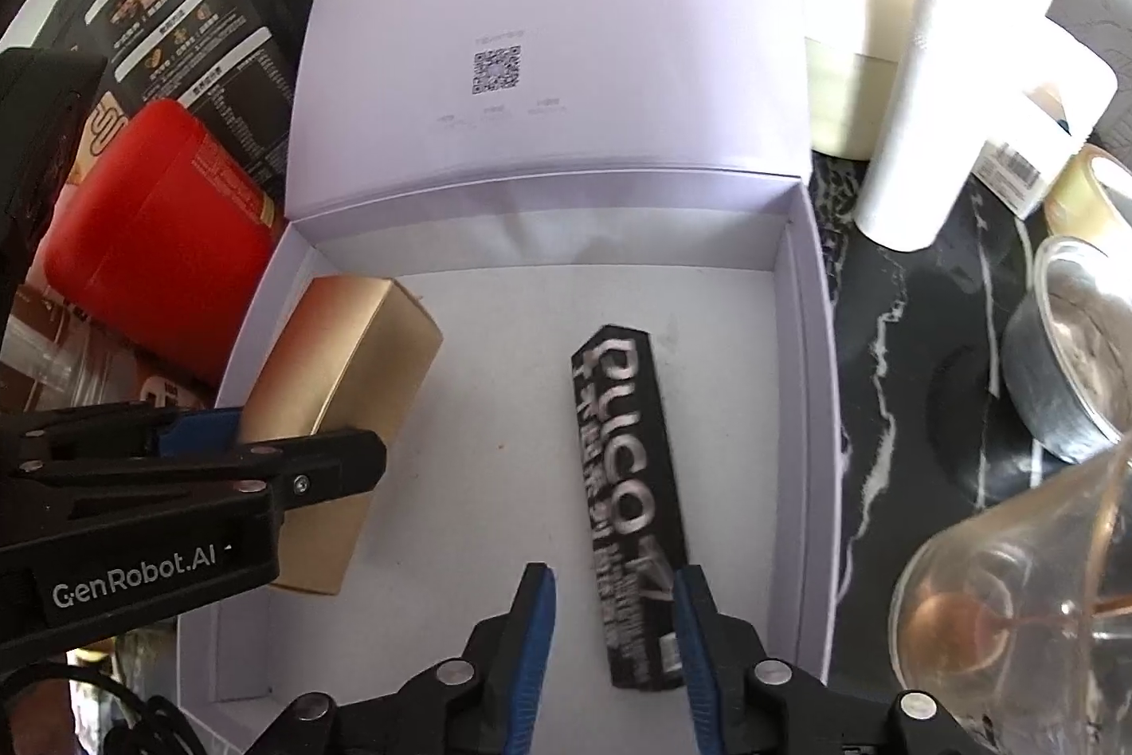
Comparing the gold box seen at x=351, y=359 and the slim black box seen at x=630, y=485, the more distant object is the slim black box.
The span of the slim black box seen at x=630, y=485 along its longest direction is 4.9 in.
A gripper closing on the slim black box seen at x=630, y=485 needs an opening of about 1.2 in.
